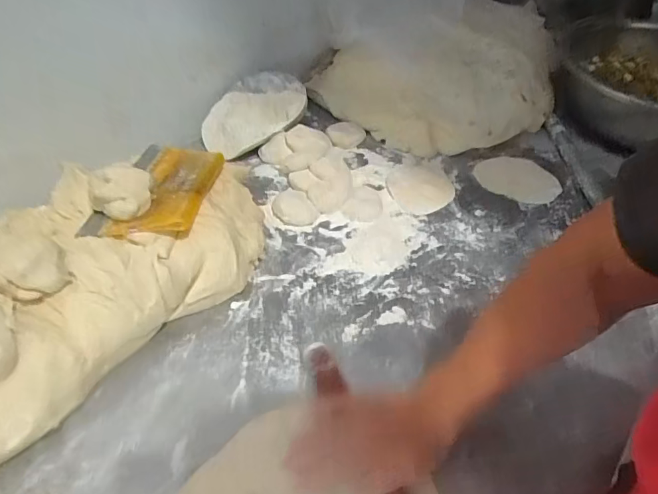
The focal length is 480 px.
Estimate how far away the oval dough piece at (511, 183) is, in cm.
83.1
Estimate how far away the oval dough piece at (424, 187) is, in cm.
77.1
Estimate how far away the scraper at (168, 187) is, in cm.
60.8
